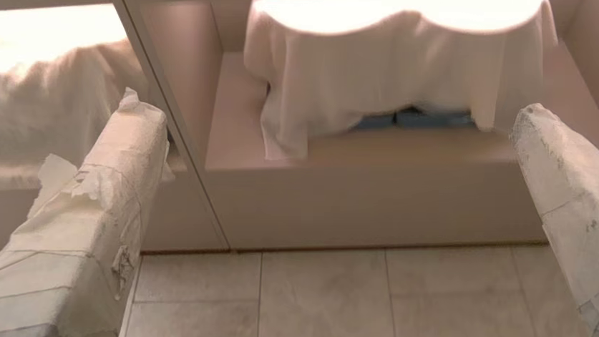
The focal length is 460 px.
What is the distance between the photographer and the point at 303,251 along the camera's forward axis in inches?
49.59

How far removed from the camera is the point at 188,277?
1254 millimetres

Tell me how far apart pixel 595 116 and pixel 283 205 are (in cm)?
69.2

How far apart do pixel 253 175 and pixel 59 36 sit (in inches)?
17.93

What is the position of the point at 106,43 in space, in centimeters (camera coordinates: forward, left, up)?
(83.4, 35.1, 22.9)

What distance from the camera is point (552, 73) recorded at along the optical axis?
102.5 cm

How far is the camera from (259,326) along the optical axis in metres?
1.176

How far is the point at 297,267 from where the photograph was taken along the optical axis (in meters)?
1.241

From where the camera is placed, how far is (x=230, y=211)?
1.077 meters

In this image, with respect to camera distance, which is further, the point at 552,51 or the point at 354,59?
the point at 552,51

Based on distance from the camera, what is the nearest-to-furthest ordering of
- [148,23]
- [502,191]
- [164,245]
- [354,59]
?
[148,23] → [354,59] → [502,191] → [164,245]

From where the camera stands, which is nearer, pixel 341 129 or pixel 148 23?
pixel 148 23

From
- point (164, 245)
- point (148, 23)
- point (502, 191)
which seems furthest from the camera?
point (164, 245)

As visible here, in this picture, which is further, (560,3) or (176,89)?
(560,3)

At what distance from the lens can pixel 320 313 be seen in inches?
46.46

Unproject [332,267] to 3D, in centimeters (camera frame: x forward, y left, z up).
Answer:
(123.4, -8.8, -25.9)

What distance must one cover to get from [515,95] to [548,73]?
26.4 cm

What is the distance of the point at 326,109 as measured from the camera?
0.895 m

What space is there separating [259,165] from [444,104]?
0.384m

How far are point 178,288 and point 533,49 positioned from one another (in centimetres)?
100.5

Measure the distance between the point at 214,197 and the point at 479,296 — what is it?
70.6cm

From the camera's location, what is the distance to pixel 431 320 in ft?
3.780

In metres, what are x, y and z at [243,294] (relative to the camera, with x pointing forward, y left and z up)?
(1.217, 0.144, -0.325)
